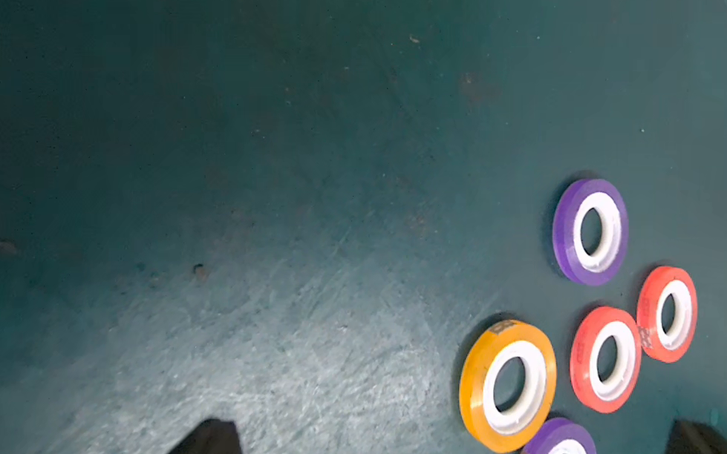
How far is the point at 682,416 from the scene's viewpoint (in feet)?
0.99

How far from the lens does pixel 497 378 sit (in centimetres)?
22.9

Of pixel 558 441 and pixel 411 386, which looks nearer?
pixel 411 386

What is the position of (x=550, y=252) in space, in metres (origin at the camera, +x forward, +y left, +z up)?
(0.238, -0.094, -0.012)

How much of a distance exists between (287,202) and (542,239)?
12.6 cm

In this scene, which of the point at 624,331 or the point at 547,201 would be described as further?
the point at 624,331

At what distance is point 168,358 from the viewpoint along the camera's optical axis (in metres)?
0.17

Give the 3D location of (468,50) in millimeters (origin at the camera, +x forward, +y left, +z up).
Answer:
(205, -46, 72)

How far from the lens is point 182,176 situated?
16.6 centimetres

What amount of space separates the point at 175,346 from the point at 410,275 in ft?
0.27

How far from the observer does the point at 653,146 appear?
267mm

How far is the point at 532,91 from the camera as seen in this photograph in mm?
223

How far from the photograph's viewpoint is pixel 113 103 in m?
0.16

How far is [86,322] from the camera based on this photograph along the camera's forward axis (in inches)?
6.30

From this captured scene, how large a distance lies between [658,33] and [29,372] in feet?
1.04

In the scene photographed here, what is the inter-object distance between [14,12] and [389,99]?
11.1 cm

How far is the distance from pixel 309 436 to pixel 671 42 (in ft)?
0.92

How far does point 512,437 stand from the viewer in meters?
0.23

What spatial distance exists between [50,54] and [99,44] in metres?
0.01

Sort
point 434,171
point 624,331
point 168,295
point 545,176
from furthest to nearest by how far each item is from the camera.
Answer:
point 624,331
point 545,176
point 434,171
point 168,295

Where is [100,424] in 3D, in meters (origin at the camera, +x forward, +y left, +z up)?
(0.164, 0.071, -0.051)

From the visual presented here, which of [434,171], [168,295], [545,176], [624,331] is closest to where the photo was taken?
[168,295]

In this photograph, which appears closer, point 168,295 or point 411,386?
point 168,295
